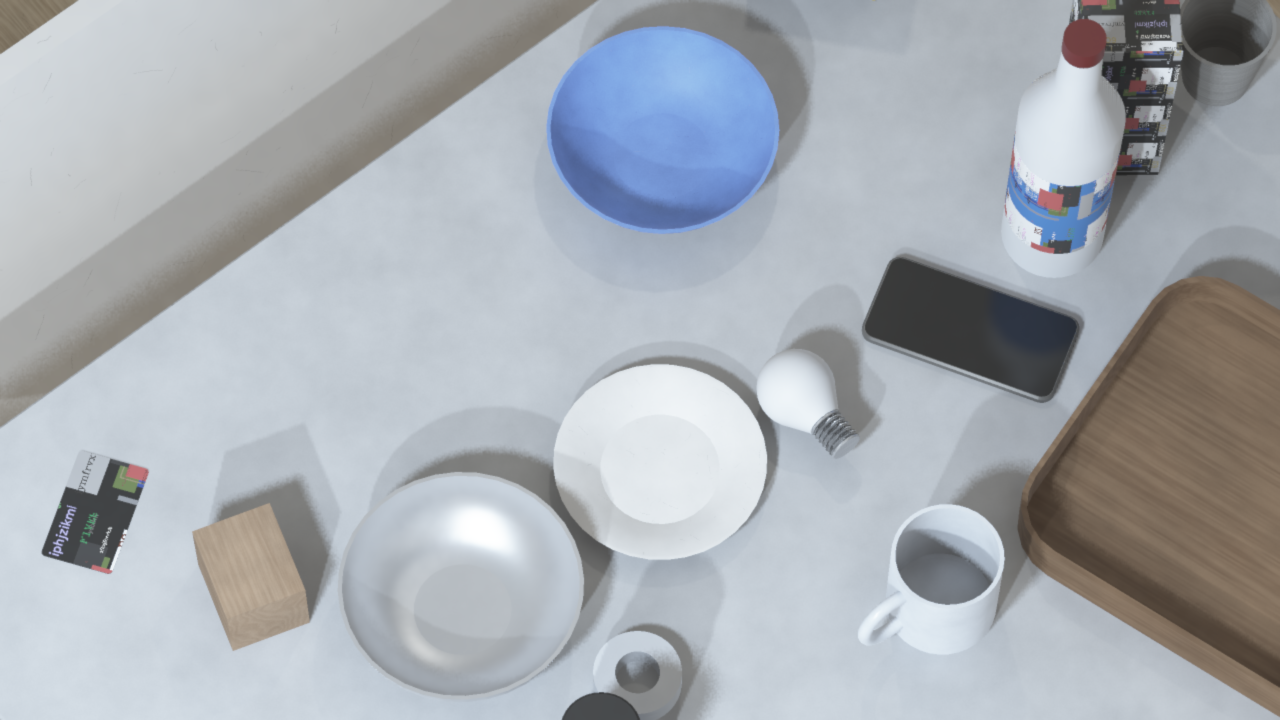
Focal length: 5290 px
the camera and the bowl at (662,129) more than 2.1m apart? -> yes
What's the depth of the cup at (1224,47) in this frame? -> I'd estimate 3.98m.
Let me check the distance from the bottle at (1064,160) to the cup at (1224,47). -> Looks like 0.30m.
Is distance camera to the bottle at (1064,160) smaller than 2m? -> no
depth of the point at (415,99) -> The point at (415,99) sits about 4.22m away.
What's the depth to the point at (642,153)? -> The depth is 3.94m.
